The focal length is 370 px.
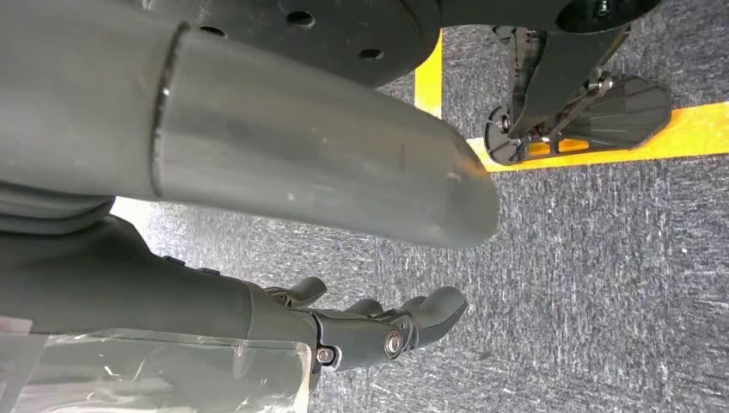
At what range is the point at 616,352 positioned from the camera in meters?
0.50

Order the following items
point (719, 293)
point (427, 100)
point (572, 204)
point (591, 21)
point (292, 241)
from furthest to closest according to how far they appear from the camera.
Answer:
point (292, 241)
point (427, 100)
point (572, 204)
point (719, 293)
point (591, 21)

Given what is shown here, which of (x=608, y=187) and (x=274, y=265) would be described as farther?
(x=274, y=265)

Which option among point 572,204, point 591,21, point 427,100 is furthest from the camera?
point 427,100

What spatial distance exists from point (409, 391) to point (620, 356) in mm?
400

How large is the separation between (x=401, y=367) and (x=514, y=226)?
0.38m

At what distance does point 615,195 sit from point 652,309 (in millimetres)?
153

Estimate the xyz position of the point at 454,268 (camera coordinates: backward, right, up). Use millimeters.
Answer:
(-681, 168, -106)

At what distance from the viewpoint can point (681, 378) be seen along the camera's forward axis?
0.45 m

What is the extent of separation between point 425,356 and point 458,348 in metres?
0.08

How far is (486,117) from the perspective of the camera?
0.64m

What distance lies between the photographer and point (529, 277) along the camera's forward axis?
0.58m

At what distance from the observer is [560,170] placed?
553 millimetres

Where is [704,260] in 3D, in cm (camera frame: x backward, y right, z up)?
(-43.7, 40.7, -5.8)

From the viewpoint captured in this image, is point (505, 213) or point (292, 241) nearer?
point (505, 213)

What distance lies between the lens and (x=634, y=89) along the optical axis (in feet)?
1.55

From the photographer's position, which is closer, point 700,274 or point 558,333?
point 700,274

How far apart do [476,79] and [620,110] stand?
24.1cm

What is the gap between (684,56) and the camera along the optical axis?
1.486 ft

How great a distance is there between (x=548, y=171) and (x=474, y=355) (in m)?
0.34

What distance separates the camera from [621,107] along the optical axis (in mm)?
479

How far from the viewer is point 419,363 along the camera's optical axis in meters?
0.74

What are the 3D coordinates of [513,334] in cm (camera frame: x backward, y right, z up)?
(-60.2, 24.6, -20.1)
